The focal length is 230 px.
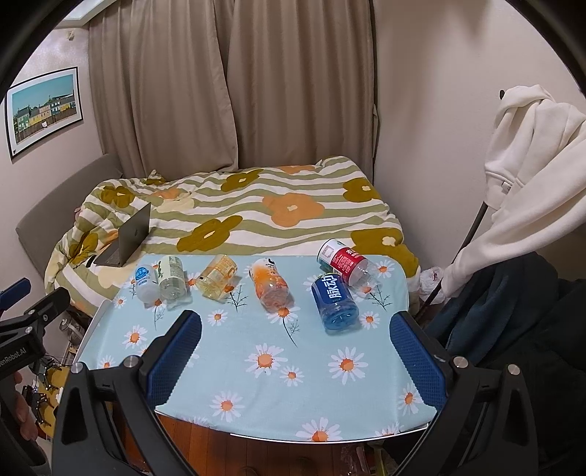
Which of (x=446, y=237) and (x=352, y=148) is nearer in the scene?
(x=446, y=237)

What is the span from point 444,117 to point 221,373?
1.053 metres

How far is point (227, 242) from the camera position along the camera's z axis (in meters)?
0.844

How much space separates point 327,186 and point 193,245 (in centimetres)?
77.8

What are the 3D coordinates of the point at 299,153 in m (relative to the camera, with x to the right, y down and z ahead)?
(0.043, -0.717, 1.575)

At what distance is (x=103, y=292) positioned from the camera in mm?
720

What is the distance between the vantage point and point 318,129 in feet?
4.894

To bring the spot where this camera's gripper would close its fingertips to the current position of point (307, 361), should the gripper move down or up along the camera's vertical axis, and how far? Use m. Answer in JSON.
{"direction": "down", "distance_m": 0.147}

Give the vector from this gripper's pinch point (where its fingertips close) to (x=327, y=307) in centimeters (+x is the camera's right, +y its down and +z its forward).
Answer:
(5.4, 5.9, 22.8)

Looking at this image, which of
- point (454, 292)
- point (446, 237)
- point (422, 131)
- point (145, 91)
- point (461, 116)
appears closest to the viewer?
point (454, 292)

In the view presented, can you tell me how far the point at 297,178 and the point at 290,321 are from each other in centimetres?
107.9

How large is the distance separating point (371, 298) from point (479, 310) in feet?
0.751

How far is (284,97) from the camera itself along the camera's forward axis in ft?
4.225

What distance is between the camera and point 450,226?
27.99 inches

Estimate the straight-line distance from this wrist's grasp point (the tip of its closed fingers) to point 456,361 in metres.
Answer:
0.092

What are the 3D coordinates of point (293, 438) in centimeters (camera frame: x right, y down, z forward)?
(0.0, 26.6, 23.4)

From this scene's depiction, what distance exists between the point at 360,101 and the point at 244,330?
157.8 centimetres

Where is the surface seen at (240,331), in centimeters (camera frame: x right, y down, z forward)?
(-9.8, 15.1, 38.6)

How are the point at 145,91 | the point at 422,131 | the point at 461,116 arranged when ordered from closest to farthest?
the point at 461,116 → the point at 422,131 → the point at 145,91

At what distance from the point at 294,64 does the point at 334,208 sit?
104.8 cm

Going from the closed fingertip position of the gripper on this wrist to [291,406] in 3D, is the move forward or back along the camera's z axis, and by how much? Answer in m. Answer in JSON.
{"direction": "forward", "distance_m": 0.146}

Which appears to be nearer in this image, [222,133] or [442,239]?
[442,239]

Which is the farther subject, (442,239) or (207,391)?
(442,239)

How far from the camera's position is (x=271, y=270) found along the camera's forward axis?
0.430m

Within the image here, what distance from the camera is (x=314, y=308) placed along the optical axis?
1.381 ft

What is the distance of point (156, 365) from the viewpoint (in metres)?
0.065

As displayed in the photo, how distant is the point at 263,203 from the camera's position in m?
1.050
